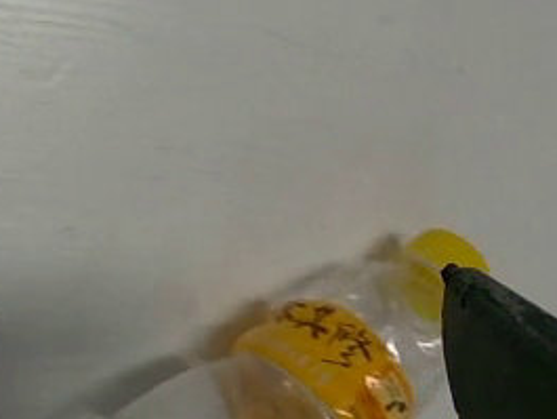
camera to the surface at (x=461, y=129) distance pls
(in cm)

31.8 centimetres

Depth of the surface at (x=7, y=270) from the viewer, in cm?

22.3 centimetres

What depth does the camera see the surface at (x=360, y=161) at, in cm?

29.1 centimetres

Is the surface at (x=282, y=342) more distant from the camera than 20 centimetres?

yep

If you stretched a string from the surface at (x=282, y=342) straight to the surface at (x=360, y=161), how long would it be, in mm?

80 millimetres

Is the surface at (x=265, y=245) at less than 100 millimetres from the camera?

nope

